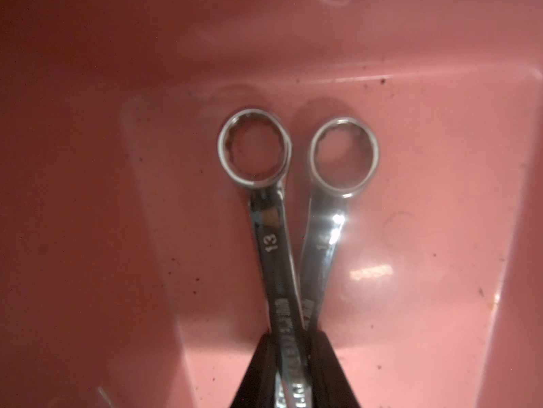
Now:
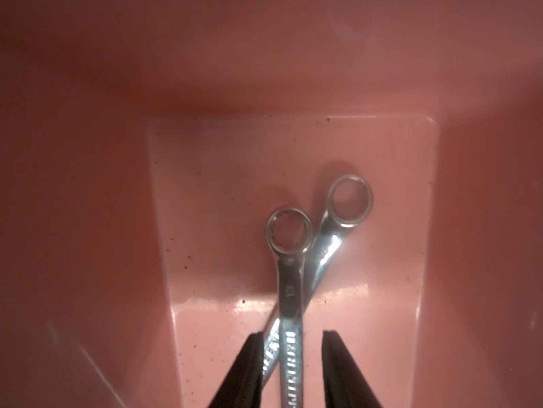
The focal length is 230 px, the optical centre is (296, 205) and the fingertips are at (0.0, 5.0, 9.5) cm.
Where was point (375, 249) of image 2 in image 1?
[437, 257]
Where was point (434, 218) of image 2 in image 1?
[522, 216]
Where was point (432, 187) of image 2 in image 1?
[525, 172]
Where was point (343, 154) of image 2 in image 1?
[400, 130]
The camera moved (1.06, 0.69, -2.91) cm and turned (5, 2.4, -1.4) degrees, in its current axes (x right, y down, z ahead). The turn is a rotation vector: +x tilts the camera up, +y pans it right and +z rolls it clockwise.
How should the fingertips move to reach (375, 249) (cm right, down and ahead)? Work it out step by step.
Same point in image 1: (437, 257)
Lens distortion: small
Corrected for the turn = (437, 257) rotated by (-5, -2.4, 1.4) degrees = (426, 280)
Shift in x = 426 - 375 = 51 px
Pixels from centre = 426 - 296 = 130 px
Depth = (focal length * move right - pixels from centre * move ahead) / shift = (230 * 1.06 - 130 * (-2.91)) / 51 = (243.8 - (-378.3)) / 51 = 622.1 / 51 = 12.2 cm
Right of the camera = (x - centre x) * depth / focal length = (375 - 296) * 12.2 / 230 = 4.2 cm
Down from the camera = (y - centre y) * depth / focal length = (249 - 205) * 12.2 / 230 = 2.3 cm
From the fingertips = (right, down, depth) - fingertips = (4.2, 2.3, 12.2) - (0.0, 5.0, 9.5) = (4.2, -2.7, 2.7) cm
If I closed now, would that point be between the fingertips? no
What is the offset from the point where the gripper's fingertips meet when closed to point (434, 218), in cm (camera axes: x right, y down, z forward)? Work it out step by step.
Same point in image 1: (522, 216)
Lens distortion: small
Corrected for the turn = (522, 216) rotated by (-5, -2.4, 1.4) degrees = (505, 241)
Shift in x = 505 - 434 = 71 px
Pixels from centre = 505 - 296 = 209 px
Depth = (focal length * move right - pixels from centre * move ahead) / shift = (230 * 1.06 - 209 * (-2.91)) / 71 = (243.8 - (-608.19)) / 71 = 851.99 / 71 = 12.0 cm
Right of the camera = (x - centre x) * depth / focal length = (434 - 296) * 12.0 / 230 = 7.2 cm
Down from the camera = (y - centre y) * depth / focal length = (218 - 205) * 12.0 / 230 = 0.7 cm
From the fingertips = (right, down, depth) - fingertips = (7.2, 0.7, 12.0) - (0.0, 5.0, 9.5) = (7.2, -4.3, 2.5) cm
If I closed now, would that point be between the fingertips? no
